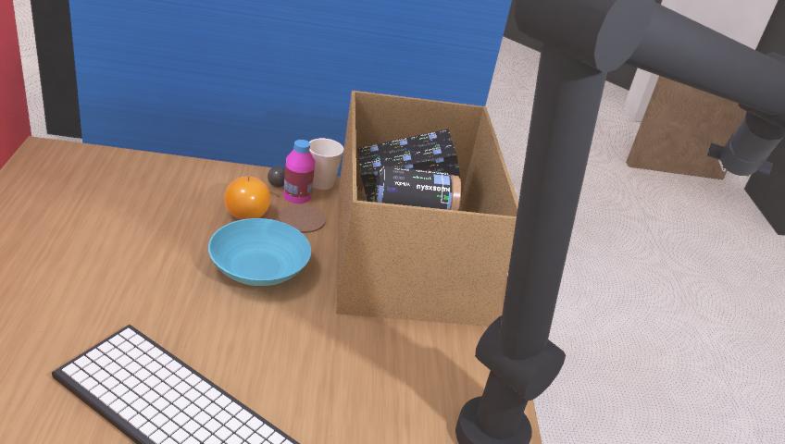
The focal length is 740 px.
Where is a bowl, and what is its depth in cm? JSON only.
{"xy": [259, 251], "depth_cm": 129.7}
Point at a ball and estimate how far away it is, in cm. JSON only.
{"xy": [277, 176], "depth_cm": 145.1}
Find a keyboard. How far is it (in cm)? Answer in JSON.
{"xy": [160, 396], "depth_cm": 99.4}
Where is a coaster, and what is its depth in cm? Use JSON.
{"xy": [303, 217], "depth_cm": 140.0}
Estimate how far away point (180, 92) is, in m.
1.795
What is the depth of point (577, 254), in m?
2.624
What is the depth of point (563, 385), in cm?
208.1
